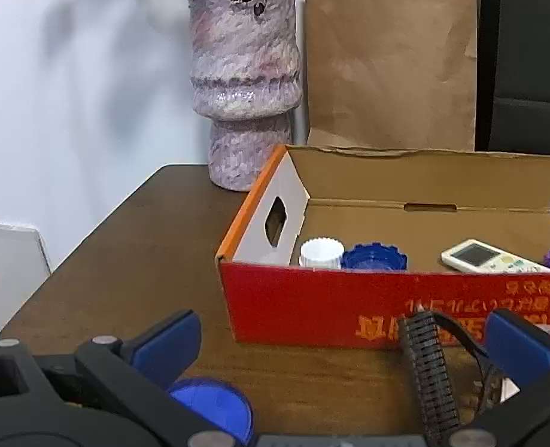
Where along the depth axis is point 384,40, counting from the camera?
around 466 mm
which is deeper point 270,82 or point 67,136
point 67,136
Tell me how far into the scene point 148,162 sits, measured from the camera.
around 688 mm
700 mm — is point 507,175 closer than that to the camera? (Y/N)
Y
point 73,288 further than 700 mm from cam
(Y/N)
N
How much distance separates the camera from point 541,180?
around 425 mm
How long would a straight line from point 73,288 to point 507,175 be?
around 454 mm
